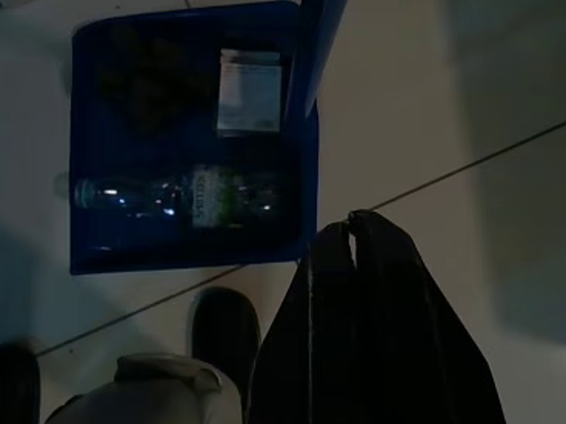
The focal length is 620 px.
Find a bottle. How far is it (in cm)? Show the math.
Location: (211, 197)
Endpoints: (74, 197), (282, 197)
Size in pixels = 282 − 74 = 208 px
Physical size ≈ 20.7 cm
Distance from the camera = focal length × physical size / size in pixels = 620 × 20.7 / 208 = 61.7 cm
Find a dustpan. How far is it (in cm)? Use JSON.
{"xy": [166, 51], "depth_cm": 60.3}
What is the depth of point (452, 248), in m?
0.68
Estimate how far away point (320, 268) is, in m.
0.09
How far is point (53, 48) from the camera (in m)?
0.69
